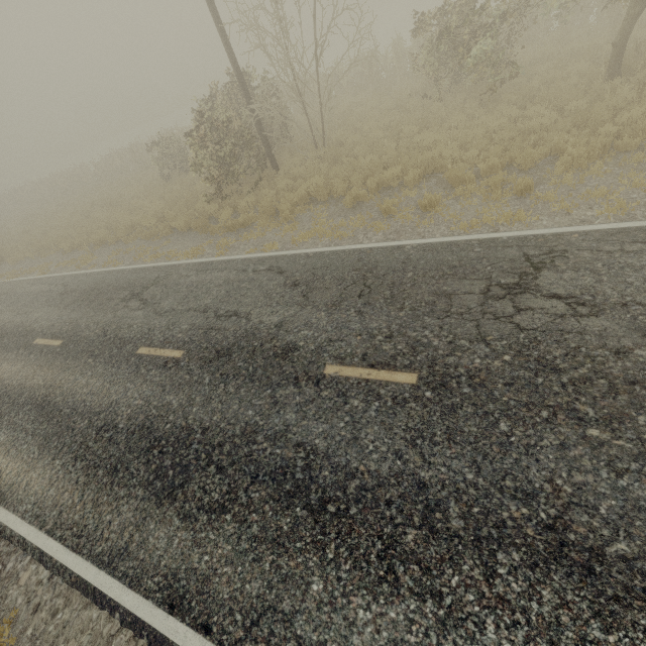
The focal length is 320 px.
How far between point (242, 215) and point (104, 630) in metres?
10.3

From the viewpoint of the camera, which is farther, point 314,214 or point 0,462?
point 314,214

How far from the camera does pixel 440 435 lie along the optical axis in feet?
13.5

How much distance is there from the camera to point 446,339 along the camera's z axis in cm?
505

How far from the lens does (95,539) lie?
4828 mm

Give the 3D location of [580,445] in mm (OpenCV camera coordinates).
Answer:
(2829, 1345, 3543)

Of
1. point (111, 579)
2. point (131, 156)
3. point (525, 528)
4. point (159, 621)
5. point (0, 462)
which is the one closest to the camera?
point (525, 528)

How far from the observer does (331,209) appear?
10.0 metres

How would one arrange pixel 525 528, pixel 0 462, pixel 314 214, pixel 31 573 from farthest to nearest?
pixel 314 214 > pixel 0 462 > pixel 31 573 > pixel 525 528

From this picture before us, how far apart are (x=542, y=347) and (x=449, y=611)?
130 inches

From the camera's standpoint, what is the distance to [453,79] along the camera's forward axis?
512 inches

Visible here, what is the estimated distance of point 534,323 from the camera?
474cm

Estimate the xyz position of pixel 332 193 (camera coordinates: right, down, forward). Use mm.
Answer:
(317, -4282, 10664)

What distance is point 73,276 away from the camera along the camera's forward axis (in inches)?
520

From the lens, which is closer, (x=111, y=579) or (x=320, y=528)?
(x=320, y=528)

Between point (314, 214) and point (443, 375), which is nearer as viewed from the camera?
point (443, 375)

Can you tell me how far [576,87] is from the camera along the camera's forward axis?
9852 mm

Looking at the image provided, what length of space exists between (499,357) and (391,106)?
14.3 meters

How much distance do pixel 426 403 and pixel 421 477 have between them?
0.98 meters

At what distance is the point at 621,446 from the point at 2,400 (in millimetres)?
12377
